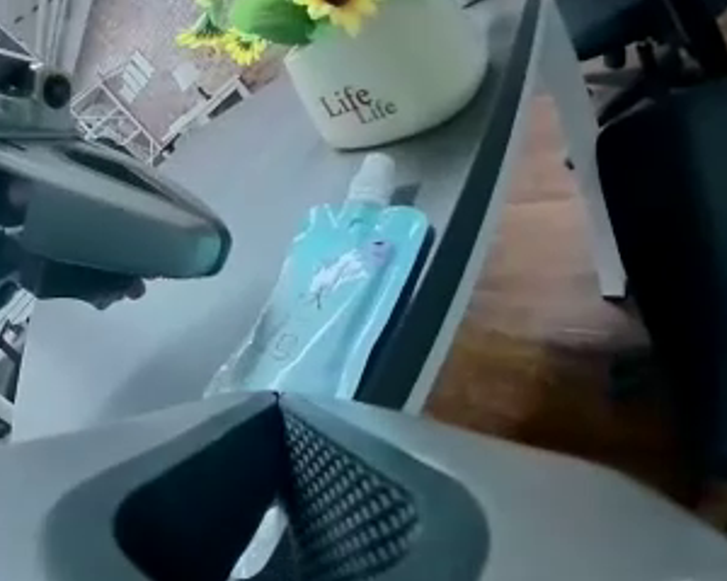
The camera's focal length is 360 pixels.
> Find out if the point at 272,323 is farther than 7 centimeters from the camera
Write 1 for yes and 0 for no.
1
